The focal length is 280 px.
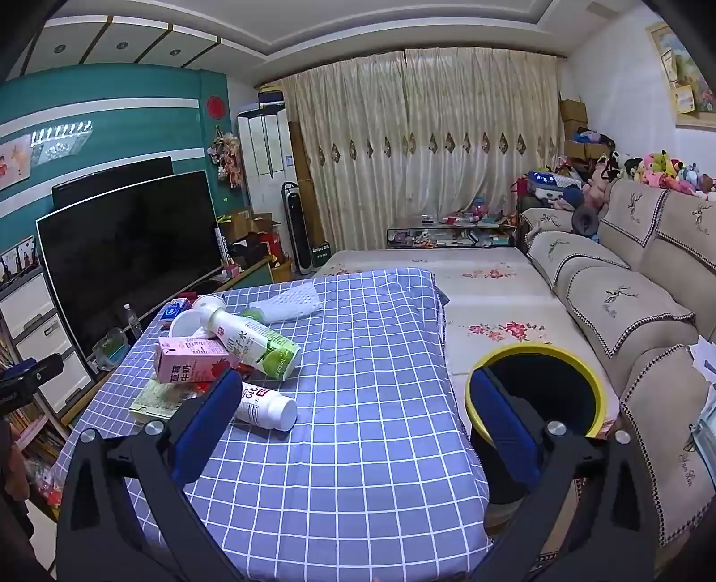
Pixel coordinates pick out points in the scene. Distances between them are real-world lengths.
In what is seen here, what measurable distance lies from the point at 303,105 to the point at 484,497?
10.952 ft

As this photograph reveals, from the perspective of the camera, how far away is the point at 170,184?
153.9 centimetres

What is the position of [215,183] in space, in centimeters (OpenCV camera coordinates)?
(-130.5, -102.7, 218.1)

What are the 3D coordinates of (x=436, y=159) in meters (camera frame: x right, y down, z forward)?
(0.826, -1.373, 2.502)

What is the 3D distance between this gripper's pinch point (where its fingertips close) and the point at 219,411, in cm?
6.8

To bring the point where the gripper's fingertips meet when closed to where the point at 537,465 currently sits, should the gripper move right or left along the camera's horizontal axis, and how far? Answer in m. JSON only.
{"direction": "right", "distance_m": 0.049}

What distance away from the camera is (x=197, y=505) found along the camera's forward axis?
183mm

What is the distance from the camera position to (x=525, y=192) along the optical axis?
2096 mm

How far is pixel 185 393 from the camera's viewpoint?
303mm

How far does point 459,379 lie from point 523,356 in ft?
2.011

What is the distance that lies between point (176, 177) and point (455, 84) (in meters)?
2.661

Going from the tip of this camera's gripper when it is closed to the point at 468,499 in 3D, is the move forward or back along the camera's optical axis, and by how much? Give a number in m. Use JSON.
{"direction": "forward", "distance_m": 0.047}

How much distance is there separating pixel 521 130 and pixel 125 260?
3.510 m

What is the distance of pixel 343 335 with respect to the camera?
1.444 ft

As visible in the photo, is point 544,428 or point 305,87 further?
point 305,87

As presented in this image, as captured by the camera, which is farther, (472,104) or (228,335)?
(472,104)

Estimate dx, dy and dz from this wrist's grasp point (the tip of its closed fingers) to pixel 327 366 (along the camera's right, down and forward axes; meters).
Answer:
(-0.042, 0.066, 0.249)

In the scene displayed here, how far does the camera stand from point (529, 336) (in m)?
1.102

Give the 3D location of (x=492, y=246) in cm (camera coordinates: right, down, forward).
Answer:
(126.4, -43.8, 230.5)

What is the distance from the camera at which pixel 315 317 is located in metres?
0.504

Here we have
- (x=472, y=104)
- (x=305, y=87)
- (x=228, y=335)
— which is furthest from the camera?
(x=305, y=87)

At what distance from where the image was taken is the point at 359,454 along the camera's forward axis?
24.4 cm

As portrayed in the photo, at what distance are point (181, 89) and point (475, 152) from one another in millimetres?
2892

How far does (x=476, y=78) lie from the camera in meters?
1.920

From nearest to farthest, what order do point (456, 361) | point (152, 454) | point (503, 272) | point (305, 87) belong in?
1. point (152, 454)
2. point (456, 361)
3. point (503, 272)
4. point (305, 87)

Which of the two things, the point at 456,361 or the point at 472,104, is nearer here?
the point at 456,361

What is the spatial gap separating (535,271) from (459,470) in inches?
77.97
